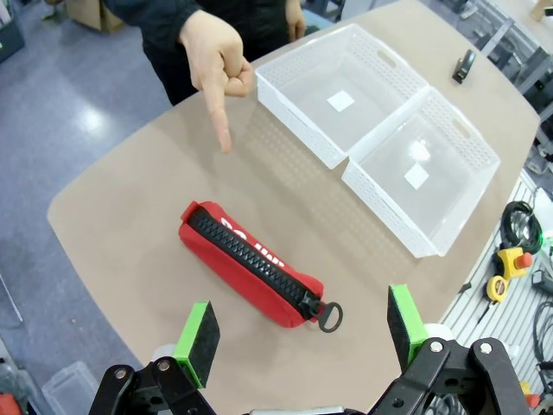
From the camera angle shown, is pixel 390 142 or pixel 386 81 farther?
pixel 386 81

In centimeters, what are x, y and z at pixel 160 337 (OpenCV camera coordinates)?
(-16.9, 17.8, 40.2)

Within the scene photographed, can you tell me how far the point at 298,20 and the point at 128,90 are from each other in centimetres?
127.8

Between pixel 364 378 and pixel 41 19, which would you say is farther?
pixel 41 19

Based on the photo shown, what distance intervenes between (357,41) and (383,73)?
3.60 inches

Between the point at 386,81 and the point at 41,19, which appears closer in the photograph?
the point at 386,81

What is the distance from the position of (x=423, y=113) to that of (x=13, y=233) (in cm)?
183.3

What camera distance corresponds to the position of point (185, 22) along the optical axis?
1.183ft

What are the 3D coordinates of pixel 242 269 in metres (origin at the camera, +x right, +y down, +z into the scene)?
(-0.043, 0.066, 0.364)

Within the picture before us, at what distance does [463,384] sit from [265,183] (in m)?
0.45

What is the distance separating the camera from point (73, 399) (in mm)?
1014

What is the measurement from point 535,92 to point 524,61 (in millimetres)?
906

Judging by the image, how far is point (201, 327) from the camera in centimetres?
11.7

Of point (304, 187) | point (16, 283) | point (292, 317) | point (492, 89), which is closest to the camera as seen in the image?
point (292, 317)

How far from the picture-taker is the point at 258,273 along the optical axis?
0.35m

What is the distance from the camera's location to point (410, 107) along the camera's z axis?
0.54 metres

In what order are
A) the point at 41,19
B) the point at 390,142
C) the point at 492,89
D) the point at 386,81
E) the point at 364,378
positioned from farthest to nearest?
the point at 41,19
the point at 492,89
the point at 386,81
the point at 390,142
the point at 364,378

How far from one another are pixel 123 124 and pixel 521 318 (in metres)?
1.90

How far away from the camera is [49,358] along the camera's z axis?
3.490 feet

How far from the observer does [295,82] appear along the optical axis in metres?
0.58

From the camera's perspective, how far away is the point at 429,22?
0.78m

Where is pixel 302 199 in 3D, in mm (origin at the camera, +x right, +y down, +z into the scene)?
(39, -22, 506)

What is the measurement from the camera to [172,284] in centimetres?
43.1
